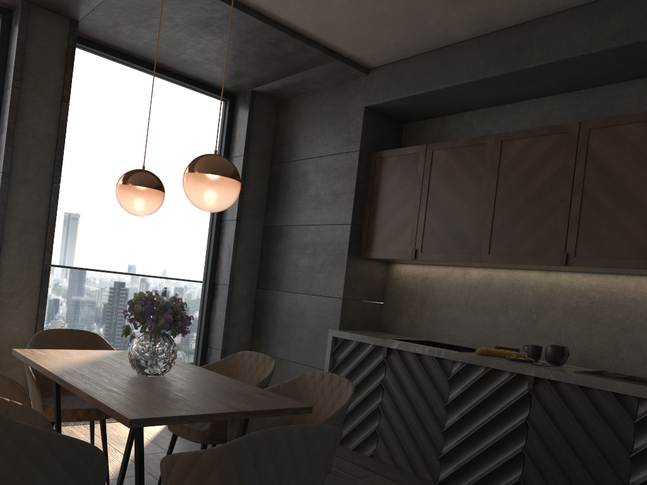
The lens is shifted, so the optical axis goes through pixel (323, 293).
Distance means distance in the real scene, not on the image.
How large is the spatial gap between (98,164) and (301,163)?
170 cm

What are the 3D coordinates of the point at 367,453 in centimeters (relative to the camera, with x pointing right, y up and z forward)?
(32, -115, 404)

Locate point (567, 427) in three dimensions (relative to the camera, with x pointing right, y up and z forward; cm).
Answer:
(131, -72, 300)

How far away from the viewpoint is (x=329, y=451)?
1753mm

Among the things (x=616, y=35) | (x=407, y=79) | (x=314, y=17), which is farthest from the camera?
(x=407, y=79)

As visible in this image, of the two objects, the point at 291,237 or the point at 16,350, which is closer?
the point at 16,350

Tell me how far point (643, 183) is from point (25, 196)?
397 cm

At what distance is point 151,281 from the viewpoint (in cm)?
493

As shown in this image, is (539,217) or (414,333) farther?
(414,333)

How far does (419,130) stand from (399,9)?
1.28m

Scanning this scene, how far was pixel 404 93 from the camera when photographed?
4172 millimetres

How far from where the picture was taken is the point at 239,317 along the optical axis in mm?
5256

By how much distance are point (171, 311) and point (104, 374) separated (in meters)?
0.39

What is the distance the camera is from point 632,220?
3053 mm

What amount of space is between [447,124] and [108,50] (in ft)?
9.14

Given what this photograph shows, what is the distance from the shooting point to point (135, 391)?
2175mm

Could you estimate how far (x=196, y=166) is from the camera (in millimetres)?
2216

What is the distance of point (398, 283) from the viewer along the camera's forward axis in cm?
469

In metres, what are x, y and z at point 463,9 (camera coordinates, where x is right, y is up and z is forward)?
(0.86, 1.74, 3.42)

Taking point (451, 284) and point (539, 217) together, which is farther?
point (451, 284)

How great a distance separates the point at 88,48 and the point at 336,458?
3739mm

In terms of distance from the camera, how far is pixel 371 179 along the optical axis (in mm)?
4541

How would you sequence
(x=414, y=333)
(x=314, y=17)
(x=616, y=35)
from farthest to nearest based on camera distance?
(x=414, y=333)
(x=314, y=17)
(x=616, y=35)
